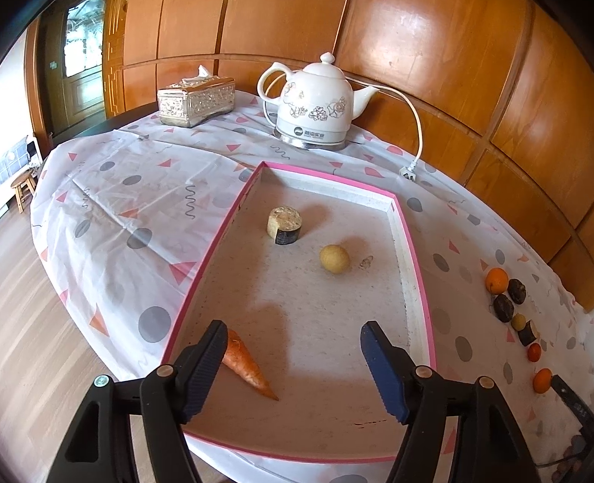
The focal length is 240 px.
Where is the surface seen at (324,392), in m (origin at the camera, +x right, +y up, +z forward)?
(0.019, -0.105, 0.139)

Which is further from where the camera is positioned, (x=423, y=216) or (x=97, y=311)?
(x=423, y=216)

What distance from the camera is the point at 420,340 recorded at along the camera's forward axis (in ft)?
0.53

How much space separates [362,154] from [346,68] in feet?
0.72

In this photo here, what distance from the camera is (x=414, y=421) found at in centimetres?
4.6

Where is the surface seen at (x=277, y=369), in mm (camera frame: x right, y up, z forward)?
(-13, -89, 146)

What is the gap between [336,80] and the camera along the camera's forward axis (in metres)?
0.35

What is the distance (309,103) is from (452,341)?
40.6 centimetres

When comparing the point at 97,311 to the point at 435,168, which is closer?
the point at 97,311

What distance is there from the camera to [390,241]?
26.5 centimetres

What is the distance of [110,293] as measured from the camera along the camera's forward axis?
15.9cm

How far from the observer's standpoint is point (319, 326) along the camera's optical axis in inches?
6.91

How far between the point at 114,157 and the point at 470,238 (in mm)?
661

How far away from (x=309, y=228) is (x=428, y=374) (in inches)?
7.93

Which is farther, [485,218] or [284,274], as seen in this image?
[485,218]

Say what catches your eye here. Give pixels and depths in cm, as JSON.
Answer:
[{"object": "carrot", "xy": [248, 364], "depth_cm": 13.1}, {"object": "pink-rimmed tray", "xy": [414, 262], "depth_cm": 21.2}]

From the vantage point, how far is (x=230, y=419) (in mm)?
114

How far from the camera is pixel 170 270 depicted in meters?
0.19
